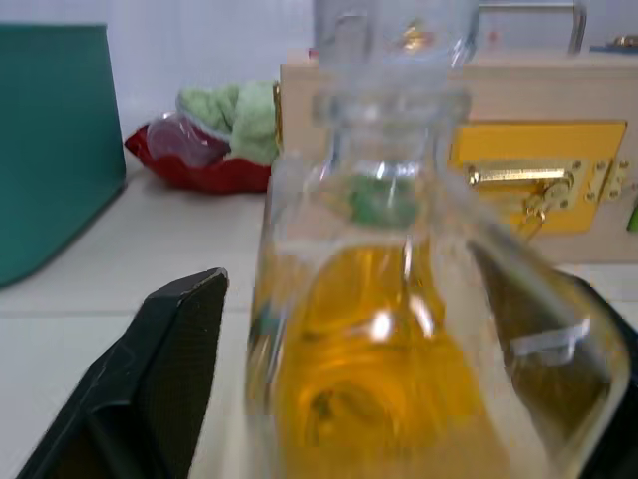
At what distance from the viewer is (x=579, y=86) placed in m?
0.223

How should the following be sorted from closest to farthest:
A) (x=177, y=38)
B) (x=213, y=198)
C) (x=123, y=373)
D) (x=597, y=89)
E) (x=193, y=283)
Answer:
(x=123, y=373) → (x=193, y=283) → (x=597, y=89) → (x=213, y=198) → (x=177, y=38)

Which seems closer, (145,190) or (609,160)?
(609,160)

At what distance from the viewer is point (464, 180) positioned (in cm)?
23.3

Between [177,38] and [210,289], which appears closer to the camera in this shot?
[210,289]

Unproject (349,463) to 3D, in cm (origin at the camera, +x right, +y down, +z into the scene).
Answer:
(0.6, 4.1, 7.1)

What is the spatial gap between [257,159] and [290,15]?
286 mm

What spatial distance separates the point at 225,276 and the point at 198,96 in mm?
354

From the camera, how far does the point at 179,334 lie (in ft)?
0.220

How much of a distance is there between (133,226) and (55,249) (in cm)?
6.7

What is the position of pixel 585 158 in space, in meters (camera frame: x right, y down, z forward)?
(0.162, -0.049, 0.236)

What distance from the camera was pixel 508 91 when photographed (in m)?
0.223

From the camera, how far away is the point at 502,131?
22.6cm

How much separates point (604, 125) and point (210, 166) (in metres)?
0.289

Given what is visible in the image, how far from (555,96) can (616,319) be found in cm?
20.9

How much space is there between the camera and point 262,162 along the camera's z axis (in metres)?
0.348

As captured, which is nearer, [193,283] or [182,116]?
[193,283]

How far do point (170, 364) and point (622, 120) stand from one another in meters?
0.280

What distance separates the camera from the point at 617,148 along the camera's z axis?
0.237 metres

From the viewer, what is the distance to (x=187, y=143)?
1.309 ft

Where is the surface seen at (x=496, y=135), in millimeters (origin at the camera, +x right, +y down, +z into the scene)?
(103, -60, 226)

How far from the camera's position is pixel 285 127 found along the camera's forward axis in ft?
0.739

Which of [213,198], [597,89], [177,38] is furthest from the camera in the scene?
[177,38]
